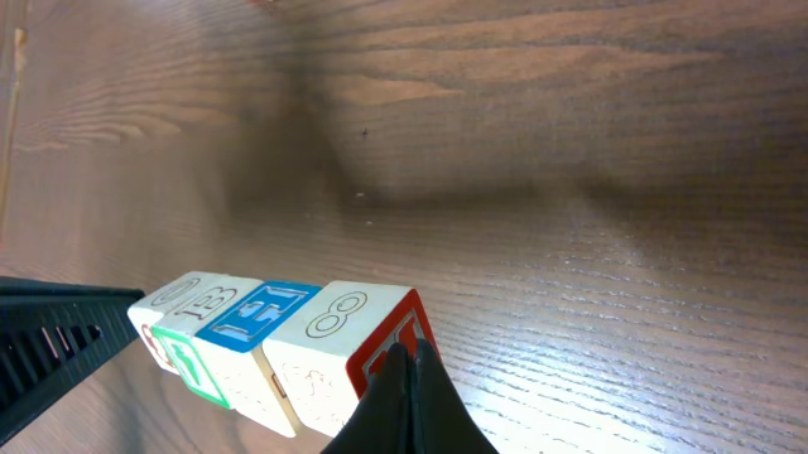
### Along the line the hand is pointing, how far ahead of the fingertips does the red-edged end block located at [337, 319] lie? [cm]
about 1.3 cm

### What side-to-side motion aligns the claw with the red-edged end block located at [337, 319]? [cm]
left: 1.6 cm

